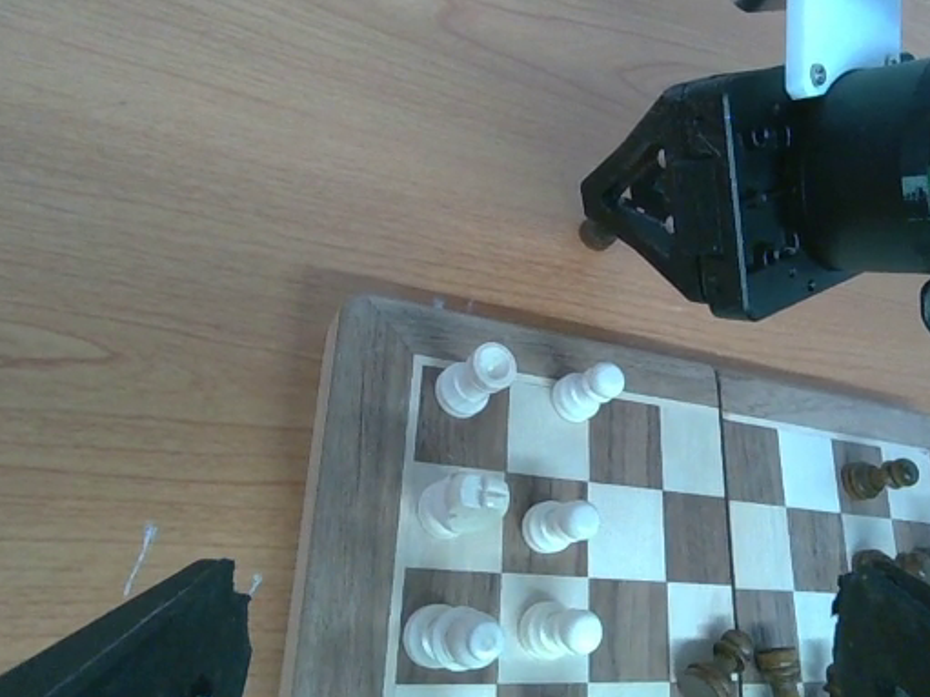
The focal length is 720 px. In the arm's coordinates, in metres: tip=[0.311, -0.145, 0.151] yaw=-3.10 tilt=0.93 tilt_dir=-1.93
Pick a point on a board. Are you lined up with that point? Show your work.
Board: at (707, 468)
Where the gripper would land, going straight down: (346, 628)
Offset right in the image ≈ 0.125 m
Offset up in the image ≈ 0.056 m
Image right, in the arm's axes = (cos(yaw), sin(yaw)) = (cos(-3.10), sin(-3.10)) = (-0.999, -0.042)
Image up, in the arm's axes = (-sin(yaw), cos(yaw)) = (0.042, -0.999)
Move = offset right · image right + offset up · image up = 0.125 · (-0.999, -0.042) + 0.056 · (0.042, -0.999) = (-0.123, -0.061) m
Target = tip + move = (0.311, -0.145) + (-0.123, -0.061) = (0.188, -0.206) m
Length of the move = √((-0.123)² + (-0.061)²) = 0.137 m
Lined up (within 0.02 m)? 0.137 ≥ 0.02, so no
